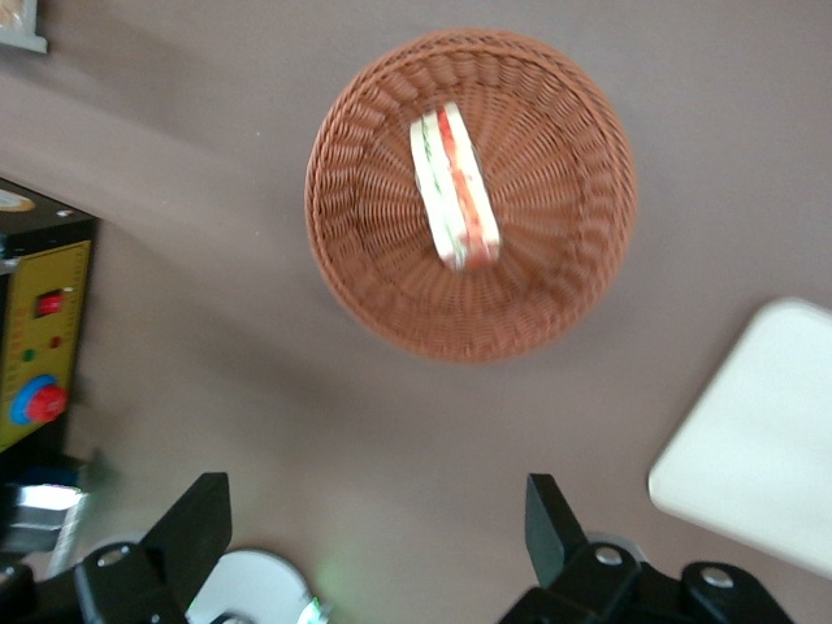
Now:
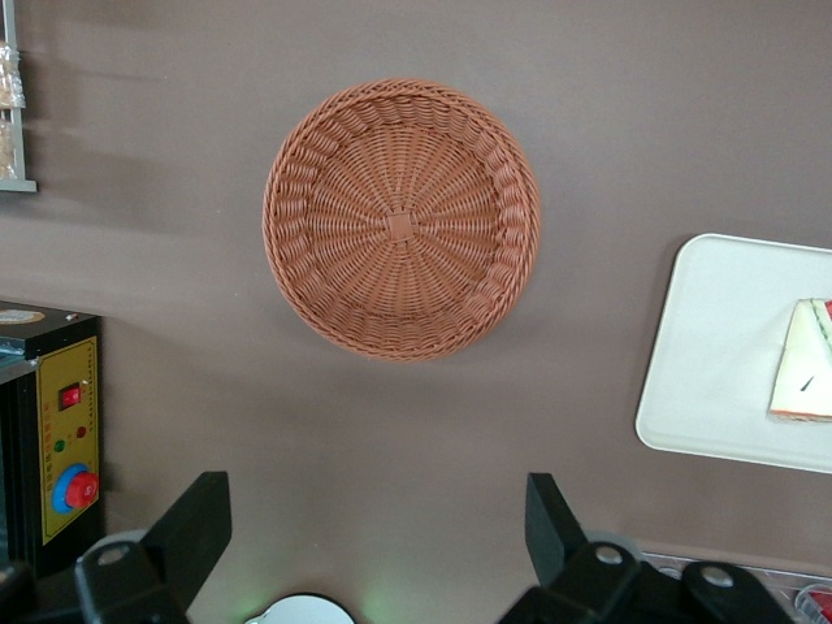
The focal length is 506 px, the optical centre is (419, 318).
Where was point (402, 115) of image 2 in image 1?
[502, 78]
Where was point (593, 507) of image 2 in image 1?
hidden
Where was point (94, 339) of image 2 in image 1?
[86, 244]
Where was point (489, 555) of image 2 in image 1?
[458, 561]
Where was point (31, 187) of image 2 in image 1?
[41, 47]
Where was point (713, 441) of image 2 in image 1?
[722, 511]
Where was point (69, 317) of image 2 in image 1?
[62, 214]
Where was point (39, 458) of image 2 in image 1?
[3, 366]
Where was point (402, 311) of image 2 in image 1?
[438, 300]
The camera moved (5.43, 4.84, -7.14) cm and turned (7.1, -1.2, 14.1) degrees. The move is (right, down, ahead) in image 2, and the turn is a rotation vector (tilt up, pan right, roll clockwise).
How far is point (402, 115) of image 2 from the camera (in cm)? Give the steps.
Same point in image 1: (502, 78)
Lens distortion: small
Corrected for the turn = (502, 78) rotated by (-7.1, 1.2, -14.1) degrees = (458, 137)
Shift in x = 458 - 402 = 56 px
Pixels from centre = 458 - 419 = 39 px
Depth = (focal length * move right - pixels from centre * move ahead) / shift = (506 * 5.43 - 39 * (-7.14)) / 56 = (2747.58 - (-278.46)) / 56 = 3026.04 / 56 = 54.0 cm
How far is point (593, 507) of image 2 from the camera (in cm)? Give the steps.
Same point in image 1: hidden, so can't triangulate
Depth ≈ 65.3 cm
